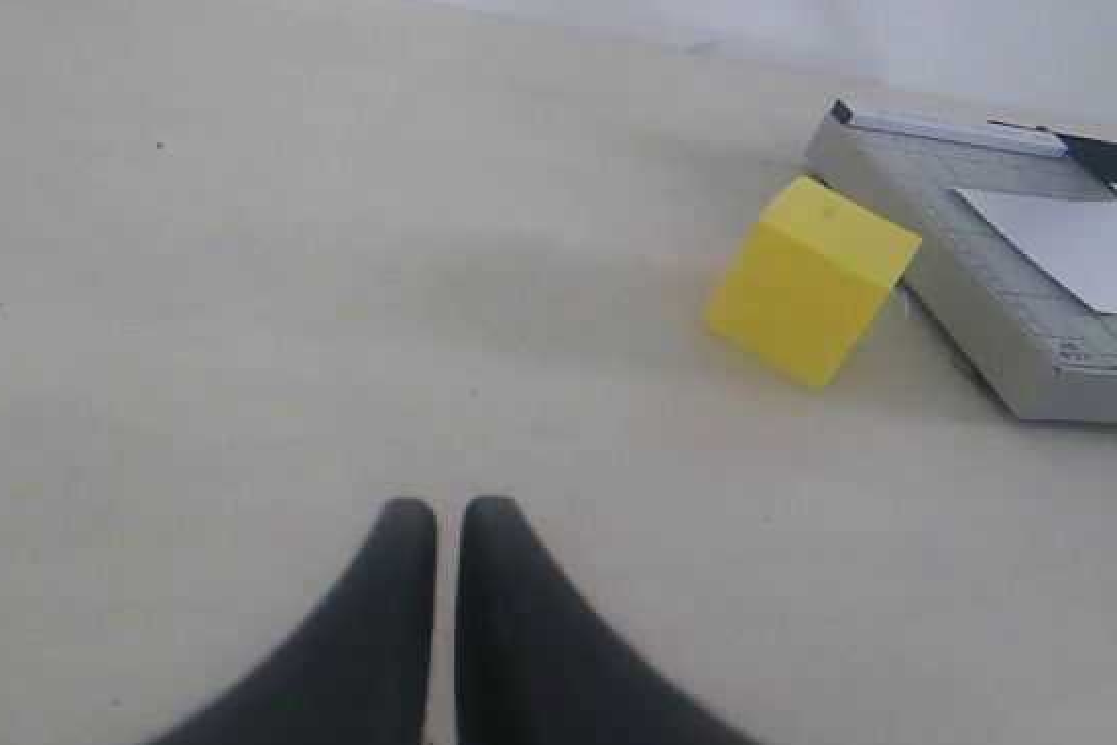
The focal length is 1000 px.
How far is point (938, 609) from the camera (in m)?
0.35
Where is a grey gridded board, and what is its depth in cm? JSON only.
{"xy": [1042, 349], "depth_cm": 44.7}
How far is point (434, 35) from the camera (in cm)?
63.0
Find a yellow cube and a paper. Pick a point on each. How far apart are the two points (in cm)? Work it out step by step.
Yellow cube: at (820, 261), depth ≈ 41.0 cm
Paper: at (1065, 237), depth ≈ 54.0 cm
Offset across the image ≈ 17.7 cm
Depth offset = 54.0 - 41.0 = 13.0 cm
Straight-line distance = √(offset across the image² + depth offset²) = √(17.7² + 13.0²) = 22.0 cm
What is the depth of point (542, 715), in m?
0.07
